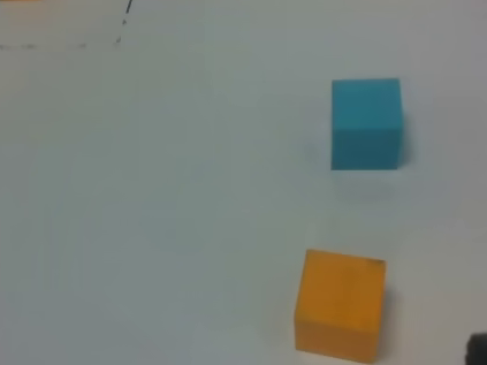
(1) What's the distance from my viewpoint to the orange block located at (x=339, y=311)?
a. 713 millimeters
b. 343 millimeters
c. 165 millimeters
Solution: b. 343 millimeters
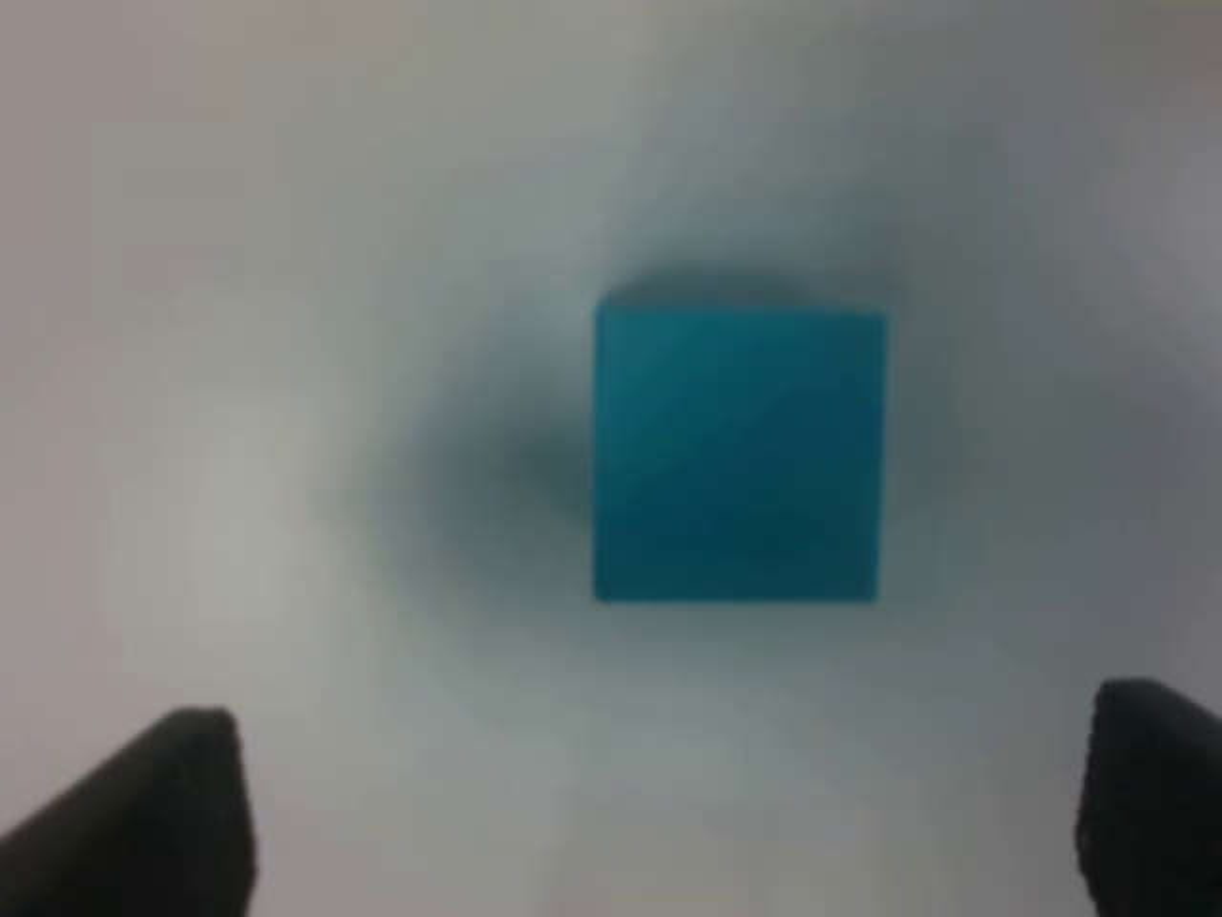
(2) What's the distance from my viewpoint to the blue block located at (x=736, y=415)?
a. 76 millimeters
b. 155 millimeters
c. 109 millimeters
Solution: b. 155 millimeters
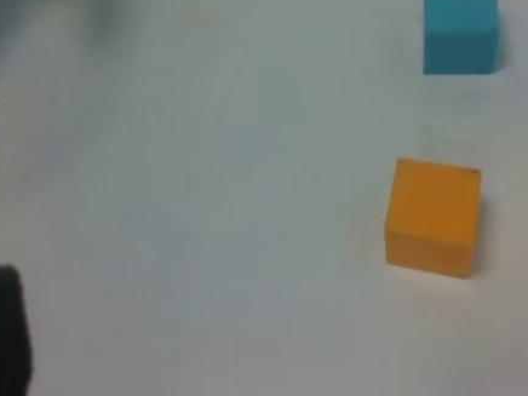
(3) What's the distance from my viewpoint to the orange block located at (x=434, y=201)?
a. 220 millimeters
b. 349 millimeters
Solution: b. 349 millimeters
